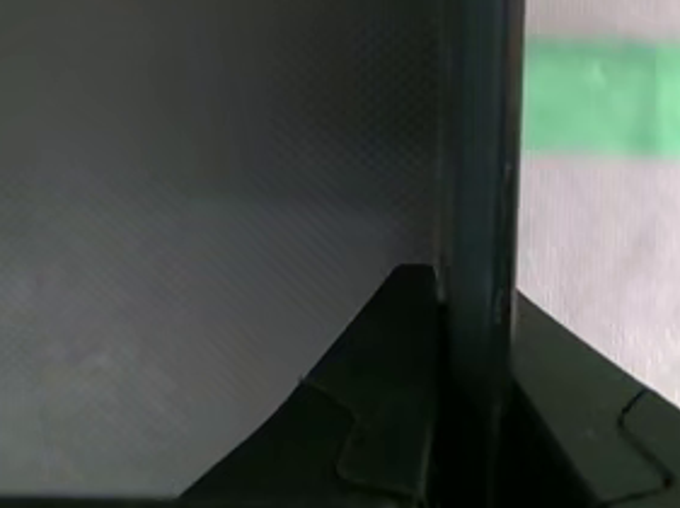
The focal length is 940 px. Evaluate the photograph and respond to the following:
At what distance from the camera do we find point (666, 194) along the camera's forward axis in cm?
12.9

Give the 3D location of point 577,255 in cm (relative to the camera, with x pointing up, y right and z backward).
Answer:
(0.0, 3.4, -13.3)

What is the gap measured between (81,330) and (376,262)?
0.048 metres

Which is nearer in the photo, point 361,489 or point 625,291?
point 361,489

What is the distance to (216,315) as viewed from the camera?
14.4 centimetres

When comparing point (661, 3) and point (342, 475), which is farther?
point (661, 3)

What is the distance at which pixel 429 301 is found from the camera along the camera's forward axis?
9.4 centimetres

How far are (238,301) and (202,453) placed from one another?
0.026m

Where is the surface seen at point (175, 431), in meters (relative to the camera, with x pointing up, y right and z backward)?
(-0.027, -0.026, -0.151)

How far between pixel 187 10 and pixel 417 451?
8.7cm

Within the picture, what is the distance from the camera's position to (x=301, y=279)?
0.140 meters

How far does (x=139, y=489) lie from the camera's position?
0.155 meters

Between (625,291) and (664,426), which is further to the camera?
(625,291)

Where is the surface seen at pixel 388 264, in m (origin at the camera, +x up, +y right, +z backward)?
(-0.001, 0.007, -0.137)

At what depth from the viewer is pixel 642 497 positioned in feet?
0.194

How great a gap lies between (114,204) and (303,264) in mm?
30

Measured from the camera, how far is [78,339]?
150mm

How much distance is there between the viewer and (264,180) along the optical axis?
137 millimetres

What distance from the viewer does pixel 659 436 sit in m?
0.067

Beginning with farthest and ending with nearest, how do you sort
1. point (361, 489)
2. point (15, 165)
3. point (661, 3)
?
point (15, 165) > point (661, 3) > point (361, 489)

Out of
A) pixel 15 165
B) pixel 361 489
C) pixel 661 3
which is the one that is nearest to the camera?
pixel 361 489

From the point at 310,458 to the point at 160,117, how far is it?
84 mm
